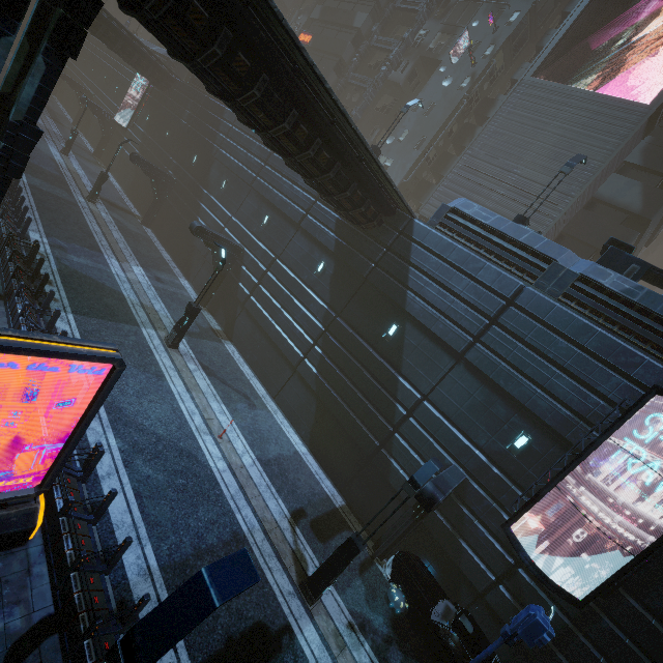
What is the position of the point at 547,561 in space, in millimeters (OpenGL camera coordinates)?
(7055, -7529, -10828)

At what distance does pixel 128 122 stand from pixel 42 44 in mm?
35645

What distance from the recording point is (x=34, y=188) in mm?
21125

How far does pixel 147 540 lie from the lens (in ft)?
27.8

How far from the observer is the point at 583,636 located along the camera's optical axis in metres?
10.1

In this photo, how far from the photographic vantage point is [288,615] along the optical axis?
9195mm

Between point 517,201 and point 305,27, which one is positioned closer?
point 517,201

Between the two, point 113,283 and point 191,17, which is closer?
point 191,17

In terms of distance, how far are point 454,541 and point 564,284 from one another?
10423 millimetres

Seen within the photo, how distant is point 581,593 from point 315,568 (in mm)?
8355

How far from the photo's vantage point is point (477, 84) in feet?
97.4

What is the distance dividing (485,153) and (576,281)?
60.3ft

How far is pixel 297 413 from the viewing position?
57.0 feet

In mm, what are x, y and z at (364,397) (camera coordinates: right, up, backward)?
(1522, -3068, -15461)

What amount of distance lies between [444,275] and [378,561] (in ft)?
39.7

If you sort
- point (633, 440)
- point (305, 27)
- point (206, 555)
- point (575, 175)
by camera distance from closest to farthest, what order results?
point (206, 555) → point (633, 440) → point (575, 175) → point (305, 27)

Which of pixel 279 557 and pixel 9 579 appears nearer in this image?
pixel 9 579

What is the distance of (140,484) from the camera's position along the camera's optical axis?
9.57 metres

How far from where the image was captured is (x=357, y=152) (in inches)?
524

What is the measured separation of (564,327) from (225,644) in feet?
44.8

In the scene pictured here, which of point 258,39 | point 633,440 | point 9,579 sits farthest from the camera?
point 633,440

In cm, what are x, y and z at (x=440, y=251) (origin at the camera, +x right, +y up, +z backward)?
(485, 356, -1470)

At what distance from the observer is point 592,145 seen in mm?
22125
